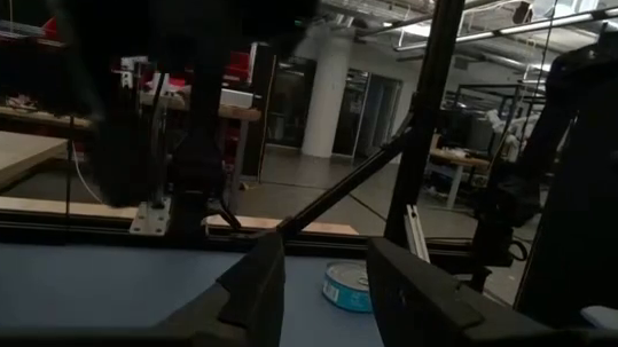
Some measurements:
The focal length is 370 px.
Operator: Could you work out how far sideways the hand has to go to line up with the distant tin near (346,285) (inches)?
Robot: right 2.0
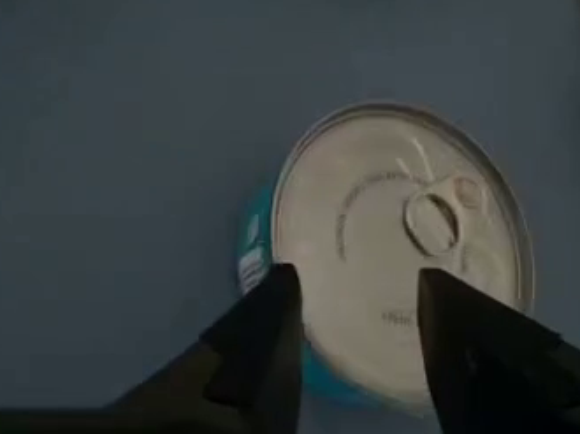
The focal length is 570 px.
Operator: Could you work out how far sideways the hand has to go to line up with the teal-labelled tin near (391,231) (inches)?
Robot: right 0.4
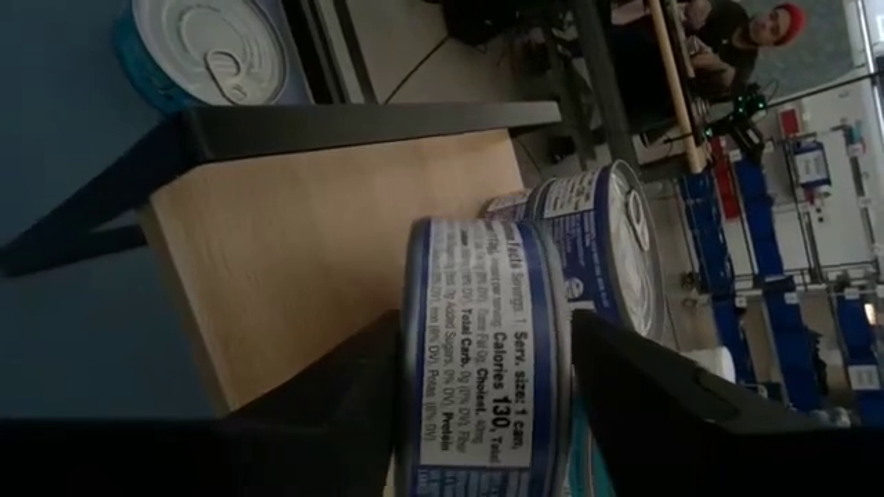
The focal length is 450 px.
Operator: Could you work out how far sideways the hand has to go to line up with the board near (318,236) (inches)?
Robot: left 2.0
